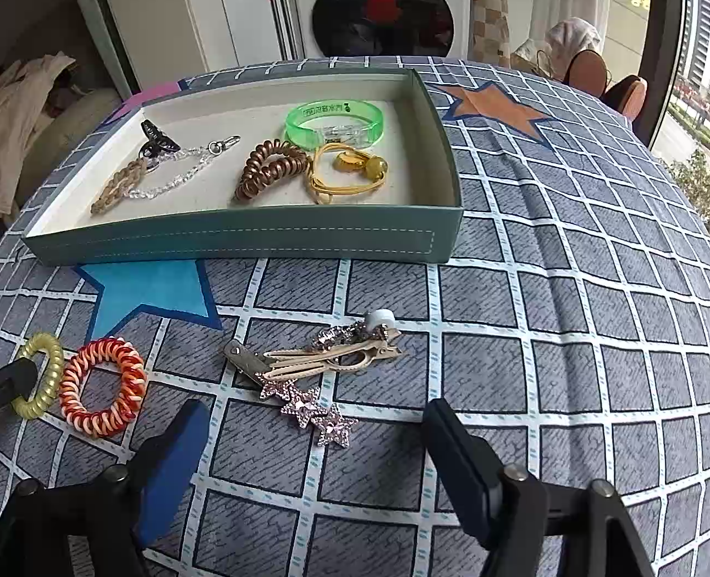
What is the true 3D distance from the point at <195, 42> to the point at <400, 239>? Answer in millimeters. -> 1040
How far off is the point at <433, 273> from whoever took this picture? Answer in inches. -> 6.4
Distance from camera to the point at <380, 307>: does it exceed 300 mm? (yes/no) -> no
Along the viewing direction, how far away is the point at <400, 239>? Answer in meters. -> 0.153
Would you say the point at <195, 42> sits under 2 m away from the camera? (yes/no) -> yes
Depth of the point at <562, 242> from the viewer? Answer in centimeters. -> 17.3
